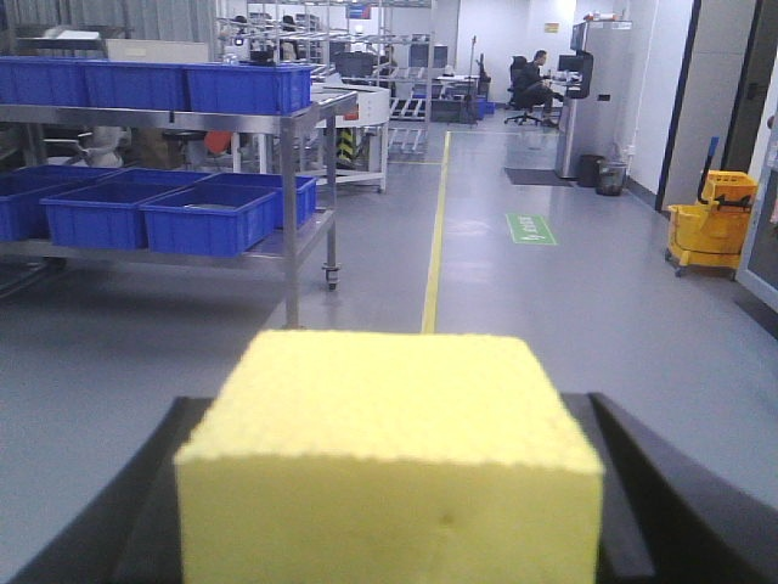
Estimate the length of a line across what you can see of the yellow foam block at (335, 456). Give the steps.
Actual span ~ 5.0 cm
Edges: (175, 456), (597, 456)
Span in pixels = 597 - 175 = 422 px
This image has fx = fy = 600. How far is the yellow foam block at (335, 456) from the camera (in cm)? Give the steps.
Depth = focal length * actual span / span in pixels = 600 * 5.0 / 422 = 7.1 cm
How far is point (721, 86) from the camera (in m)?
3.93
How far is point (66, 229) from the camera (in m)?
2.09
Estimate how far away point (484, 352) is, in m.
0.10
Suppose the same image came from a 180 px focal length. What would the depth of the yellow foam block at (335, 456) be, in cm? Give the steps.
Depth = focal length * actual span / span in pixels = 180 * 5.0 / 422 = 2.1 cm
